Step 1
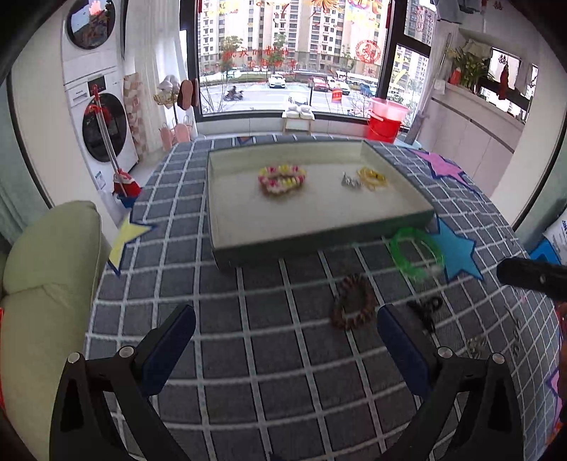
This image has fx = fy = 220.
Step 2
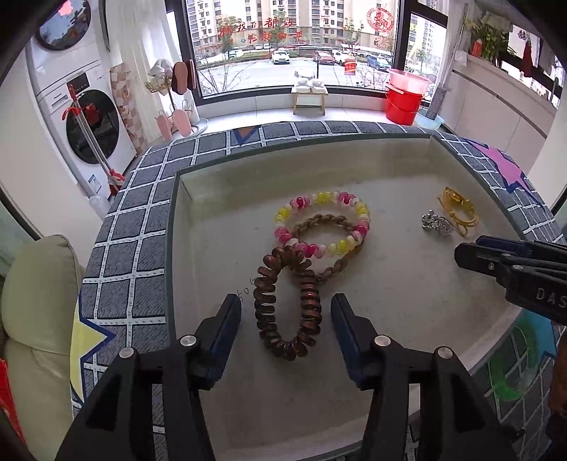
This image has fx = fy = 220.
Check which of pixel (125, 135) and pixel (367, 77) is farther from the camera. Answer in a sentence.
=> Of pixel (125, 135) and pixel (367, 77), the more distant from the viewpoint is pixel (367, 77).
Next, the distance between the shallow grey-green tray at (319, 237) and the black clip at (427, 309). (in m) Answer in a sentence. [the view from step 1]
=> Between the shallow grey-green tray at (319, 237) and the black clip at (427, 309), the distance is 0.131 m.
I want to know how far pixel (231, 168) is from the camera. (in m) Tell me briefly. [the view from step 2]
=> The camera is separated from pixel (231, 168) by 0.178 m.
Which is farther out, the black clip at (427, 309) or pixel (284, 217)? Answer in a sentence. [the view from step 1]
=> When the black clip at (427, 309) and pixel (284, 217) are compared by camera distance, the farther is pixel (284, 217).
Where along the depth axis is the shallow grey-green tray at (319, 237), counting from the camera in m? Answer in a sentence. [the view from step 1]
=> The estimated depth of the shallow grey-green tray at (319, 237) from the camera is 0.213 m.
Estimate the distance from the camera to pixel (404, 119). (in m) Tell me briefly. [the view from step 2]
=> The depth of pixel (404, 119) is 1.409 m.
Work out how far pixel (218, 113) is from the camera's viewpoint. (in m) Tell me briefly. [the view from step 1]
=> The distance between the lens and pixel (218, 113) is 1.729 m.
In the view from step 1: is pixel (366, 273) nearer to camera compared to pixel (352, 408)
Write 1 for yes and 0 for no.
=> 0
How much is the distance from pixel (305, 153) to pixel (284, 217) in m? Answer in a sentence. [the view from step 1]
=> The direct distance between pixel (305, 153) and pixel (284, 217) works out to 0.160 m.
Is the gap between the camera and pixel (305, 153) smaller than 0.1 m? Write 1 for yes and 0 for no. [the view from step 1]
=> 0
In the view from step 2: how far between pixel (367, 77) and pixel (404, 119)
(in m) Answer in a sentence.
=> The direct distance between pixel (367, 77) and pixel (404, 119) works out to 0.508 m.
